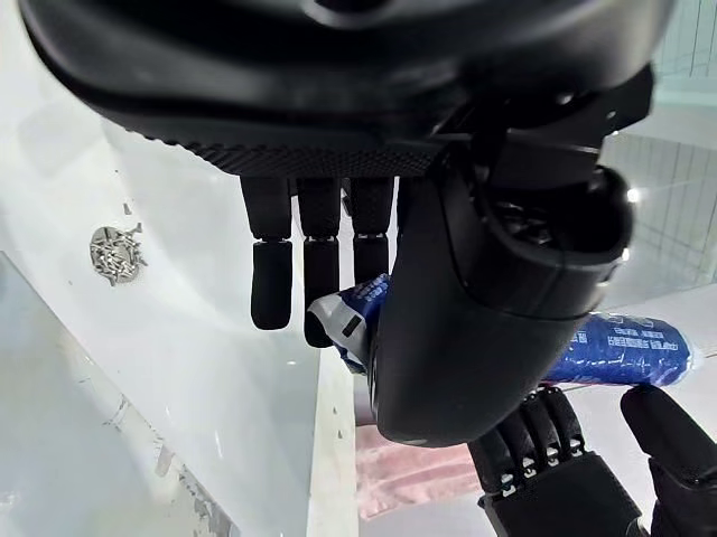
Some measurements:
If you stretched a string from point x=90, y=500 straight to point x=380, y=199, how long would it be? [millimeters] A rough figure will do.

Approximately 162 mm.

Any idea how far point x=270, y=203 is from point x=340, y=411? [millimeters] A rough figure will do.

Approximately 460 mm.

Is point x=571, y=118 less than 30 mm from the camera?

No.

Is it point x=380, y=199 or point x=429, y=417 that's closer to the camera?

Point x=429, y=417.

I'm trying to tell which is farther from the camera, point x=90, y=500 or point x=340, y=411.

Point x=340, y=411.

